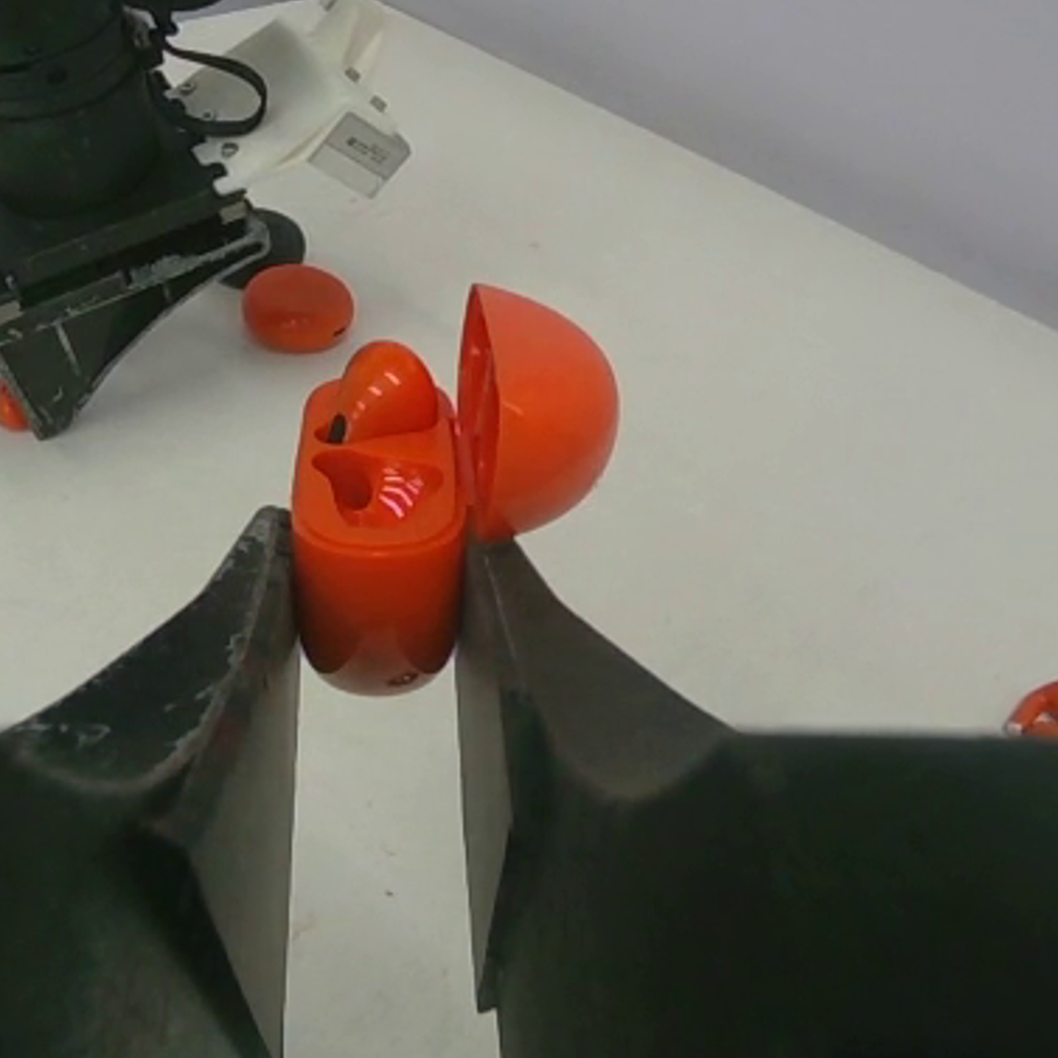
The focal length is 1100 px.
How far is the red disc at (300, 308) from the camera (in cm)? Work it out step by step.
Real span: about 4.7 cm
Opposite edges: (242, 308), (352, 308)
Apparent span = 352 - 242 = 110 px
Distance = focal length * real span / apparent span = 1100 * 4.7 / 110 = 47.0 cm
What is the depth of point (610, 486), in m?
0.43
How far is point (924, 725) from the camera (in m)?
0.36
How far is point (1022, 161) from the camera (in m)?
0.57
